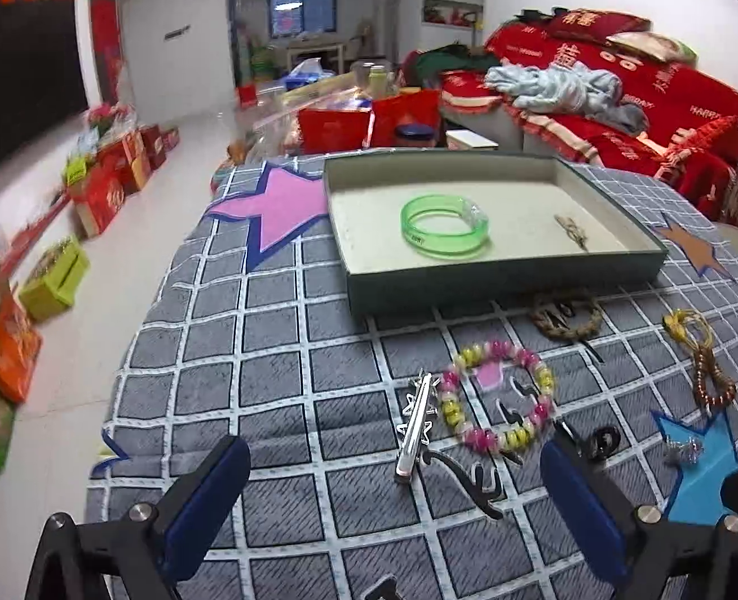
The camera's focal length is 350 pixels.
The point at (436, 65) and the point at (643, 225): which is further from the camera? the point at (436, 65)
How far into the scene is the point at (627, 520), counting from the camera, in cm? approximately 4.9 centimetres
Where in the image do you see a silver hair clip, and how far from the camera (in cm)? (416, 432), 15.8 centimetres
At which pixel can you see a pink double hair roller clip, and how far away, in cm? no pink double hair roller clip in view
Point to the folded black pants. no folded black pants in this image
Where in the image do you see a grey tray, and how far from the camera (in cm)? (503, 285), 22.2 centimetres
